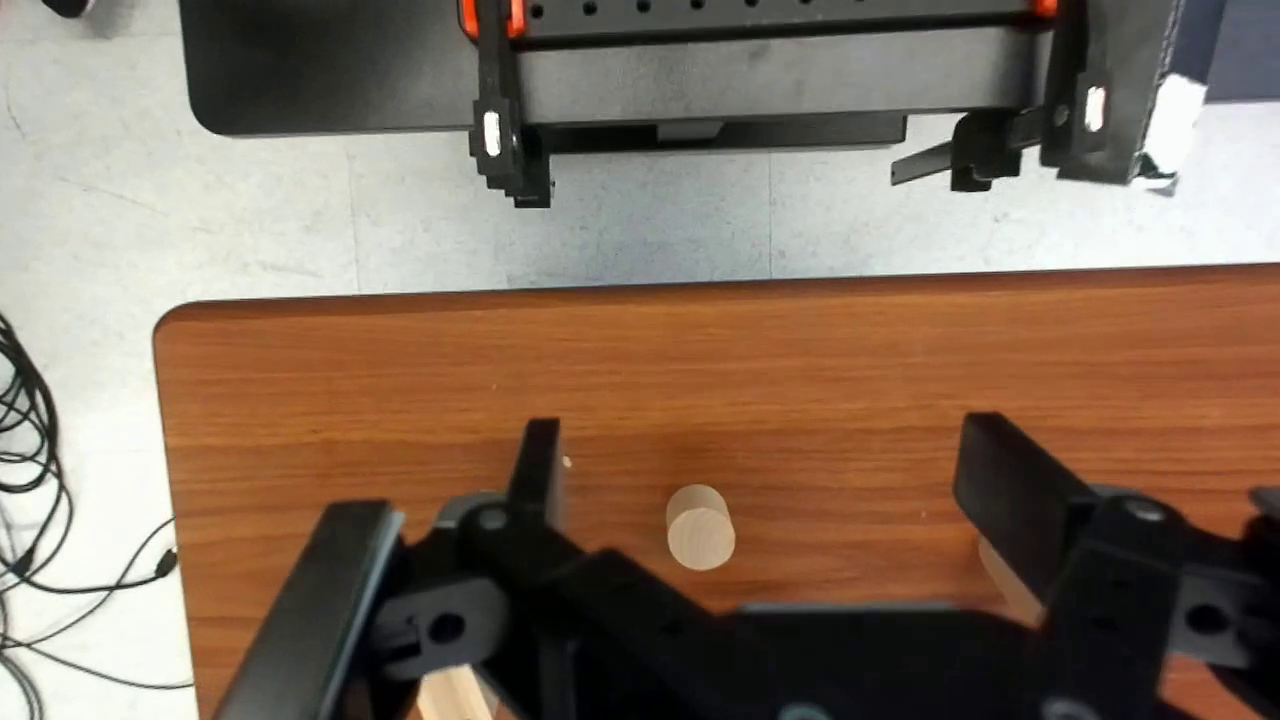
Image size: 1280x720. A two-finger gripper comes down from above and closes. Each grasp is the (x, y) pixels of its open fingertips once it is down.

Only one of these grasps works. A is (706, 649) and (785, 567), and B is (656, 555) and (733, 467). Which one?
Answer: B

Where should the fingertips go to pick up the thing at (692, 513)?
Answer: [[644, 523], [748, 503]]

